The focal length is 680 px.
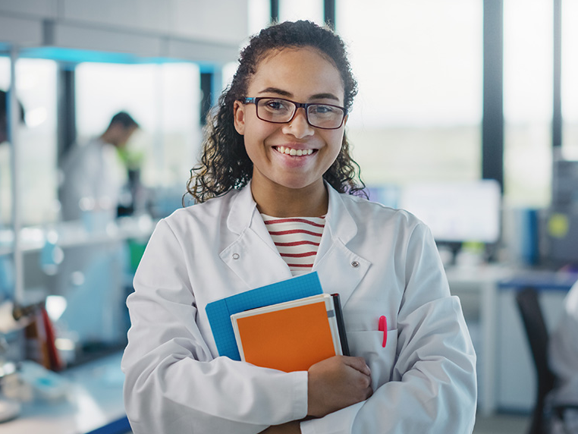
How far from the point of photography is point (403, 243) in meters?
1.20

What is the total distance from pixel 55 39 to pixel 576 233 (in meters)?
2.92

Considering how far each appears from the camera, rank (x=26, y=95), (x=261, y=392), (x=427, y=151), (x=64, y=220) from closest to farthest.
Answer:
(x=261, y=392)
(x=26, y=95)
(x=64, y=220)
(x=427, y=151)

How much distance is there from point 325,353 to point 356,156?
0.56 meters

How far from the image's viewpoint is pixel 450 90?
189 inches

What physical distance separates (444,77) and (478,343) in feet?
6.63

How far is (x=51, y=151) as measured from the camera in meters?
4.16

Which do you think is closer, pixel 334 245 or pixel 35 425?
pixel 334 245

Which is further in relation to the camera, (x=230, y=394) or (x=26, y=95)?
(x=26, y=95)

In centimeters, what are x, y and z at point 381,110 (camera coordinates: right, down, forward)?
(66, -76, 485)

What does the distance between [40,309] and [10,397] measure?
0.34 m

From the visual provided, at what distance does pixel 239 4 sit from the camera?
3.29m

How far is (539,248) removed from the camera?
13.1 feet

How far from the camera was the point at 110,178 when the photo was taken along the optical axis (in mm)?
4156

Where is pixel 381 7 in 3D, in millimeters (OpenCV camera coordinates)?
(669, -1517, 4918)

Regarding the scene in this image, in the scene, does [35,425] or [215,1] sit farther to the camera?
[215,1]

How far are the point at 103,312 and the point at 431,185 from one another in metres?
2.21

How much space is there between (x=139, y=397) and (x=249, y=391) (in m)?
0.19

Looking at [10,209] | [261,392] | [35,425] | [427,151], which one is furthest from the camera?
[427,151]

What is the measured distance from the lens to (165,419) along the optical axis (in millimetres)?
1075

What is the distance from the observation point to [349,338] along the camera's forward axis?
1.15m

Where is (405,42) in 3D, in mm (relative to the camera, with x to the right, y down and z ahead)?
(834, -1252, 4850)

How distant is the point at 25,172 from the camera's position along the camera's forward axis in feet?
10.3
